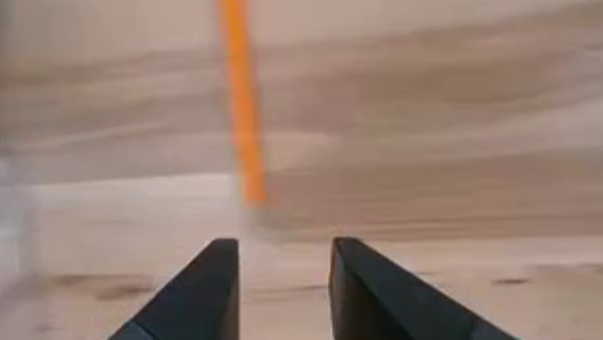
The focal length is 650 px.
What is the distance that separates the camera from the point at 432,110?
0.259m

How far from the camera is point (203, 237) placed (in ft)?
0.939

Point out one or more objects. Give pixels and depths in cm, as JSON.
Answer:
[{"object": "orange pencil", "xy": [233, 4], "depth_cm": 26.3}]

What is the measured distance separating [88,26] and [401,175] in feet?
0.489

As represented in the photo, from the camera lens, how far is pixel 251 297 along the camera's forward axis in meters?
0.288

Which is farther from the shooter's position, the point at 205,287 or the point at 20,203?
the point at 20,203

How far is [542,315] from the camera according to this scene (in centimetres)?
26.7

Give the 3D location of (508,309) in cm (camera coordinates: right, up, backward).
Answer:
(8.2, -5.6, -26.9)

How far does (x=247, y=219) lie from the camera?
0.920 feet

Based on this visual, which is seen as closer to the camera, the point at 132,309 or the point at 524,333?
the point at 524,333

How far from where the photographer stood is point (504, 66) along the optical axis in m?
0.252

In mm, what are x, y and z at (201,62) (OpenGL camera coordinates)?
(-43, 46, -270)

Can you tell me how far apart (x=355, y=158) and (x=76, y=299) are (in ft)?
0.495

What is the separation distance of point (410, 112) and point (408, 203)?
3.7 centimetres

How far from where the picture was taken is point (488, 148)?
25.8 cm

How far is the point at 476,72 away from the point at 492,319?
9.9 centimetres

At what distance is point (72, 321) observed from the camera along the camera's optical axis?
0.306 meters

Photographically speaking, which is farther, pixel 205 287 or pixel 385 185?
pixel 385 185
